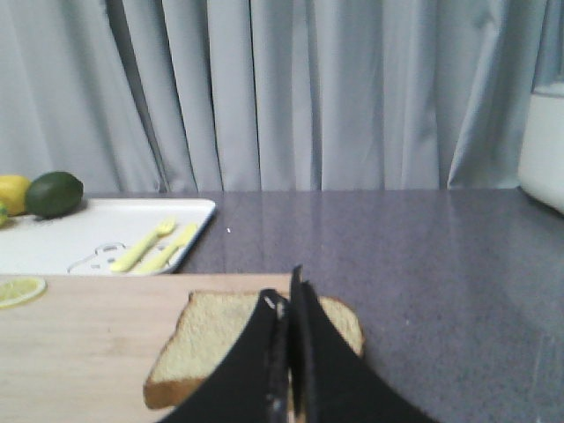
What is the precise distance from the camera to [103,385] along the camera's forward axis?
295 millimetres

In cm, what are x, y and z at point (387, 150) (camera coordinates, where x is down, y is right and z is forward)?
(-9.1, 19.1, 77.0)

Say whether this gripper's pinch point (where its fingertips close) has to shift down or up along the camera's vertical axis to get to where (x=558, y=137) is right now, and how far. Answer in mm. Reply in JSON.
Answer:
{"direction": "up", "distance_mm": 115}

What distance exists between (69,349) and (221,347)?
124mm

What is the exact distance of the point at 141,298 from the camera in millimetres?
404

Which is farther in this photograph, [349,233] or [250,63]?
[250,63]

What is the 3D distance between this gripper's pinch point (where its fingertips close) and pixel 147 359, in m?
0.24

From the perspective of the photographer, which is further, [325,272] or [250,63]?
[250,63]

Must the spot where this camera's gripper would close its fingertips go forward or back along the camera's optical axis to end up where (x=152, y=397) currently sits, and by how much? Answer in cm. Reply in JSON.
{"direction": "forward", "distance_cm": 15.6}

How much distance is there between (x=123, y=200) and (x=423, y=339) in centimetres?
52.8

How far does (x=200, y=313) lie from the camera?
1.129 ft

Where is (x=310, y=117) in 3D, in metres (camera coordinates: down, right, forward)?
(-0.147, 0.055, 0.761)

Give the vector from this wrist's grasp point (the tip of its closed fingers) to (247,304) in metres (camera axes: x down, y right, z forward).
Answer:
(0.052, -0.029, 0.237)

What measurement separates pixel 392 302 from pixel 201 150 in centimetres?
48.8

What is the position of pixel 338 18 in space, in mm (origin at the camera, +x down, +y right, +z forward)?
(-287, 94, 688)

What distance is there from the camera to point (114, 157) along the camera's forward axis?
81.3cm

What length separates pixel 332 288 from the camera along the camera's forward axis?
444 millimetres

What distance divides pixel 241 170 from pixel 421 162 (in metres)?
0.32

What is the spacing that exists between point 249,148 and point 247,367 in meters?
0.72

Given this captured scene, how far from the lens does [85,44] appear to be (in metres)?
0.74

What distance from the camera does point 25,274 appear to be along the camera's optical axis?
493mm

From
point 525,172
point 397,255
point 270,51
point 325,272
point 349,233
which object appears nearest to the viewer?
point 325,272

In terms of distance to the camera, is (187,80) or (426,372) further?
(187,80)

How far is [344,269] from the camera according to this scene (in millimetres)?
486

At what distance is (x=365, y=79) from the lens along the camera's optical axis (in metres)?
0.73

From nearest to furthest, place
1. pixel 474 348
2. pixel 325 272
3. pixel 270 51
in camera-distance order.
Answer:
pixel 474 348 < pixel 325 272 < pixel 270 51

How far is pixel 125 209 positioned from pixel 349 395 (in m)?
0.69
